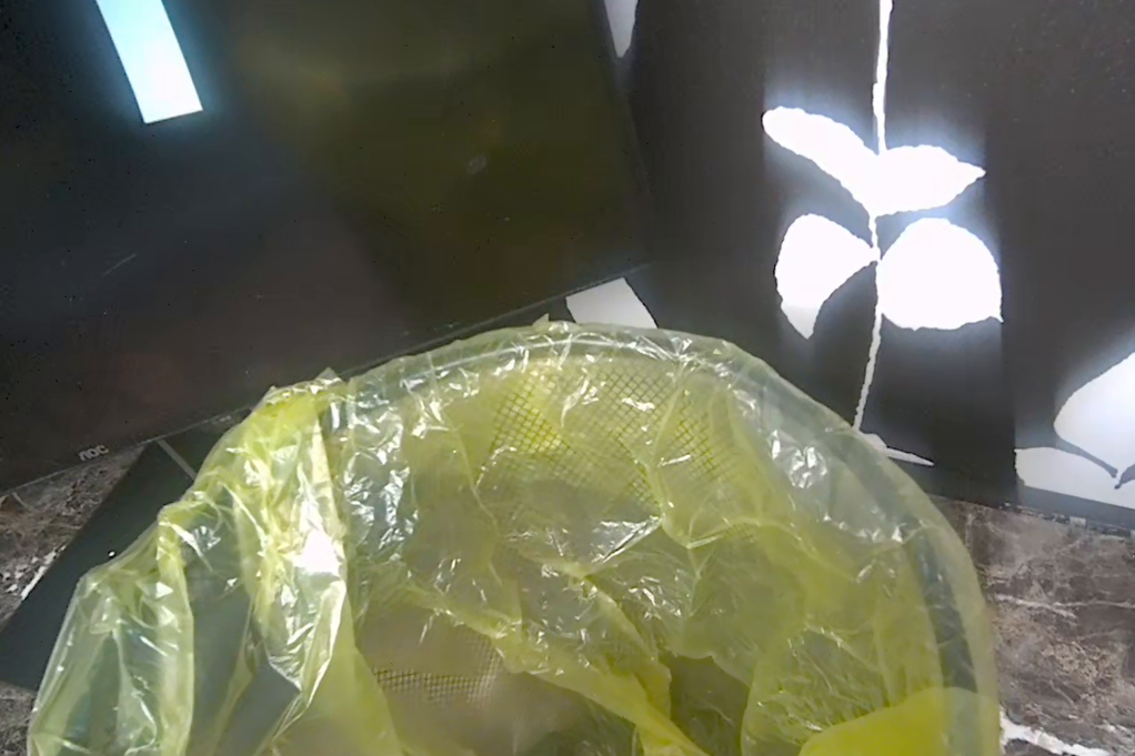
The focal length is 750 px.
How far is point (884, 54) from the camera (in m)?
0.370
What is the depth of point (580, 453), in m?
0.292
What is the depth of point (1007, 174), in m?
0.393
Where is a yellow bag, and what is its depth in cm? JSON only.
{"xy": [552, 560], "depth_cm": 32.9}
